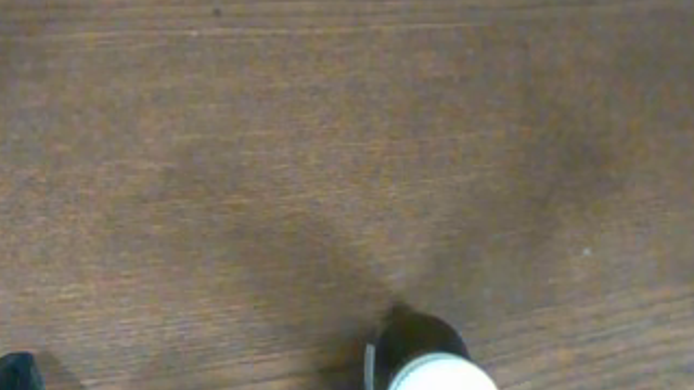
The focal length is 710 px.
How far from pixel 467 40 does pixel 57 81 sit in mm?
185

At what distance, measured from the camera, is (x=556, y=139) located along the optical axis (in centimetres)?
31.2

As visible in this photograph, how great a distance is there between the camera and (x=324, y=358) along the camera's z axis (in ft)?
0.964

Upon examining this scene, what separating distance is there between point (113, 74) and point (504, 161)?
178 millimetres

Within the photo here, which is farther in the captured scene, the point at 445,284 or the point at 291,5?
the point at 291,5

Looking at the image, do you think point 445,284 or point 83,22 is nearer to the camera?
point 445,284

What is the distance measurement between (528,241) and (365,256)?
71 mm

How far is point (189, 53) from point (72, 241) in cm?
9.5

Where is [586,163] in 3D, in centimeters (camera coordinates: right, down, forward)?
(10.8, -1.4, 31.0)

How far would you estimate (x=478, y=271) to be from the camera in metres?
0.301

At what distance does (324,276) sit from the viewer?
0.300 meters

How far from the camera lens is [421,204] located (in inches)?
12.05

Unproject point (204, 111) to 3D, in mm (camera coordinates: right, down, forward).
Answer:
(-62, -37, 313)

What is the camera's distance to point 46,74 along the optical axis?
0.316 m

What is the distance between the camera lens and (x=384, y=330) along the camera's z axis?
0.296 metres

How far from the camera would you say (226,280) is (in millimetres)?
299

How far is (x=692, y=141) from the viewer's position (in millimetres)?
313

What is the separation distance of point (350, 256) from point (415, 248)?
2.8 cm

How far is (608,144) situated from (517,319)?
0.090m

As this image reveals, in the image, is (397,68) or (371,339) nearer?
(371,339)

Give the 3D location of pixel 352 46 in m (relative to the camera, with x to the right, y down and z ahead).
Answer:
(0.003, -0.068, 0.320)
